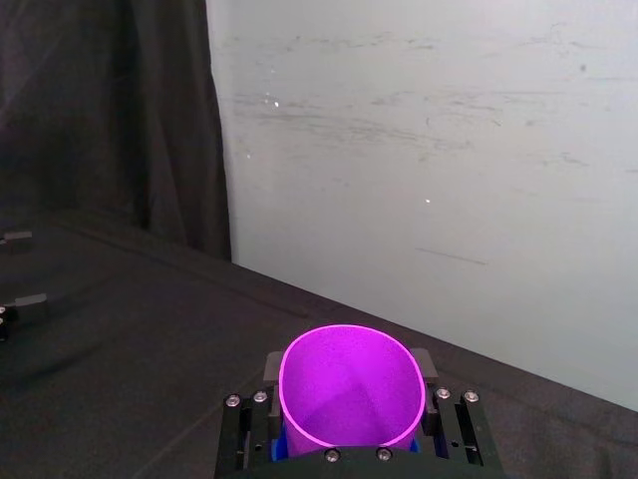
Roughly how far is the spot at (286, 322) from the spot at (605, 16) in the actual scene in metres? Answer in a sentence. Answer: distance from the spot at (286, 322) to the spot at (605, 16) is roughly 0.511 meters
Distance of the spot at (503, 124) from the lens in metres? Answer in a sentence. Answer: Measured from the camera, the spot at (503, 124) is 0.553 meters away.
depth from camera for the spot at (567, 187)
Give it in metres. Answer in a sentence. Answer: Looking through the camera, the spot at (567, 187) is about 0.535 meters away.
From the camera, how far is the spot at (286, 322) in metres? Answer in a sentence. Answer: Along the camera's viewing axis, the spot at (286, 322) is 0.412 meters out.
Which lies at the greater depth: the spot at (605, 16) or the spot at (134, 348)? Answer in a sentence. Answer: Looking at the spot at (605, 16) and the spot at (134, 348), the one further back is the spot at (605, 16).
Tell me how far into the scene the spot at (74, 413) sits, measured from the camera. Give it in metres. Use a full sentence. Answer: The camera's distance to the spot at (74, 413) comes out to 0.301 meters.
